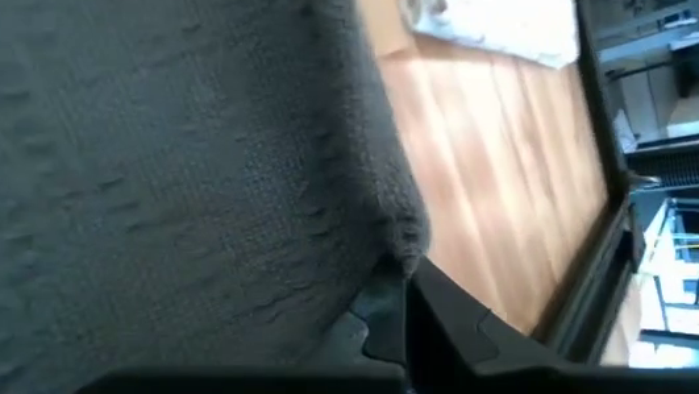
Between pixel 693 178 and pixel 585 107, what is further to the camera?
pixel 693 178

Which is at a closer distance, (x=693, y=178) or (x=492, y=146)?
(x=492, y=146)

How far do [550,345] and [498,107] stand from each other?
18.6 cm

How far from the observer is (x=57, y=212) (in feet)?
0.405

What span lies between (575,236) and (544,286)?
0.089 metres

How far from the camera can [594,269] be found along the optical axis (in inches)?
15.58

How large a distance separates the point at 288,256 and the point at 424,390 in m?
0.078

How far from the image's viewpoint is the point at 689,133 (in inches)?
119.68

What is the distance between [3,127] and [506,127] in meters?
0.299

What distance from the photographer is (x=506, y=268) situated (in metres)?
0.301

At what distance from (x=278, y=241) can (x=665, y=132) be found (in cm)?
399.9

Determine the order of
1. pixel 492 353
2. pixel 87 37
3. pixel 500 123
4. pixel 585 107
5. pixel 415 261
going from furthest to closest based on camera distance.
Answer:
pixel 585 107, pixel 500 123, pixel 87 37, pixel 415 261, pixel 492 353

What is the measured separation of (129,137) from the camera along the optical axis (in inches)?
5.37

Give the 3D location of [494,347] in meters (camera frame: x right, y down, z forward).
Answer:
(0.021, 0.021, 0.060)

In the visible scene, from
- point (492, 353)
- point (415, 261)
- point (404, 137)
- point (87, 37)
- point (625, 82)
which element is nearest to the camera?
point (492, 353)

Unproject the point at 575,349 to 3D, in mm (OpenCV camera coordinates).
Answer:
(191, 129, 348)

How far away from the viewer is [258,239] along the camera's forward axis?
0.149m

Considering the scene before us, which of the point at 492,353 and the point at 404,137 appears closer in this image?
the point at 492,353

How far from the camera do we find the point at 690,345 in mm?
2310

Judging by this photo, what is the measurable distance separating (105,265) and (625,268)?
0.519 m

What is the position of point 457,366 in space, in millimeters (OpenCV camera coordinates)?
(16, 25, 62)

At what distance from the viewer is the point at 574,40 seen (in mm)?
388

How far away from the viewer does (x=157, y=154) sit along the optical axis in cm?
13.9
